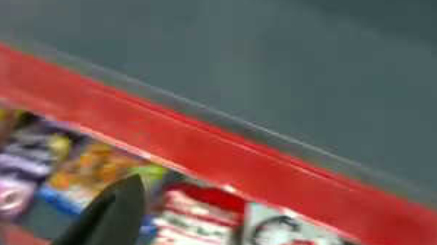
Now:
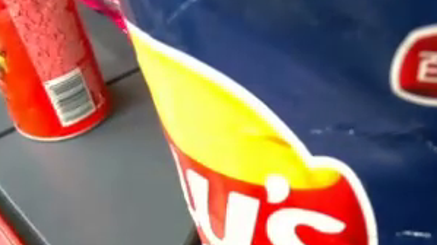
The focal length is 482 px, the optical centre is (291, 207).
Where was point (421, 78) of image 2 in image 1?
out of view
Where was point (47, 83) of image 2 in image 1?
out of view
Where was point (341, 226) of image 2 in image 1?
out of view
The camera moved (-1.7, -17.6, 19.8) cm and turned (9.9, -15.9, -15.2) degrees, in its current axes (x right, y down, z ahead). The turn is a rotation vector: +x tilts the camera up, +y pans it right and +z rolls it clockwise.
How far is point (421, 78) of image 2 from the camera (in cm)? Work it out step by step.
In image 1: out of view, so can't triangulate
Depth by eye ≈ 4.5 cm
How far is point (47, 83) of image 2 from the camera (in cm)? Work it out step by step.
In image 1: out of view, so can't triangulate
Depth by eye ≈ 28.6 cm
